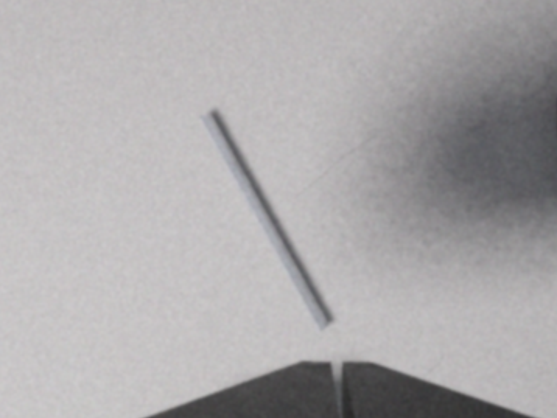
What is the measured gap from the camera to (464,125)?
184 millimetres

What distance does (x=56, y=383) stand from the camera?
18.3cm

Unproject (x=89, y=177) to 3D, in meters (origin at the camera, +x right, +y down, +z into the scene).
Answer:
(-0.047, -0.008, 0.182)

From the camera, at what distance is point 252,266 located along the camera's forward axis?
0.183 meters

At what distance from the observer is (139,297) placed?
183 mm

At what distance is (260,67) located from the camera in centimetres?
18.2

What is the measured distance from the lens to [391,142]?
0.602ft

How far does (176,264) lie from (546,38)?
0.113 metres

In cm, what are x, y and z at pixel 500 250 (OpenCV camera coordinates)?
(5.8, 1.1, 18.5)

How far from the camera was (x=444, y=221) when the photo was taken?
7.25 inches

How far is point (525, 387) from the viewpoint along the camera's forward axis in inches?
7.30

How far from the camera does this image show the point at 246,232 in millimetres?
183

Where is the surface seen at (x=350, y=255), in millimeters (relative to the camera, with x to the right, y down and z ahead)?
(19, 12, 184)
